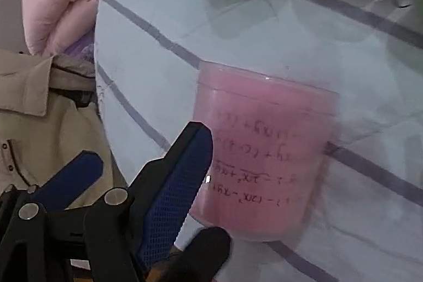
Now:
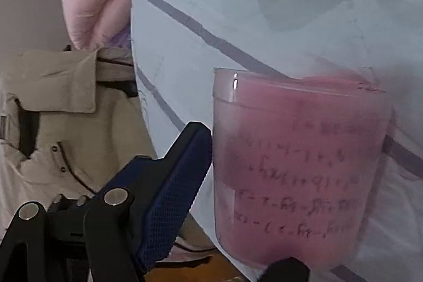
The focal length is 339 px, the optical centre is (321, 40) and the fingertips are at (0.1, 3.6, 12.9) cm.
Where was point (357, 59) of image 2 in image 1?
[278, 60]
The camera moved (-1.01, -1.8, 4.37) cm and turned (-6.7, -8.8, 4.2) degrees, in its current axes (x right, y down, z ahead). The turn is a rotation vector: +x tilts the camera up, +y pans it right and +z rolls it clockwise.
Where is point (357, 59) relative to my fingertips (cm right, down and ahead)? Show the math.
In image 1: (278, 60)
Lens distortion: small
With the camera's turn undone = (278, 60) rotated by (6.7, 8.8, -4.2) degrees = (330, 21)
Disparity in y = 21 - 59 = -38 px
Pixels from centre = 21 - 40 = -19 px
Depth = (focal length × move down - pixels from centre × move ahead) / disparity = (339 × (-1.8) - (-19) × 4.37) / (-38) = (-610.2 - (-83.03)) / (-38) = -527.17 / (-38) = 13.9 cm
Right of the camera = (x - centre x) × depth / focal length = (357 - 321) × 13.9 / 339 = 1.5 cm
Down from the camera = (y - centre y) × depth / focal length = (59 - 40) × 13.9 / 339 = 0.8 cm
Offset = (right, down, depth) - fingertips = (1.5, 0.8, 13.9) - (0.1, 3.6, 12.9) = (1.4, -2.8, 1.0) cm
Is that point where the fingertips would close? no
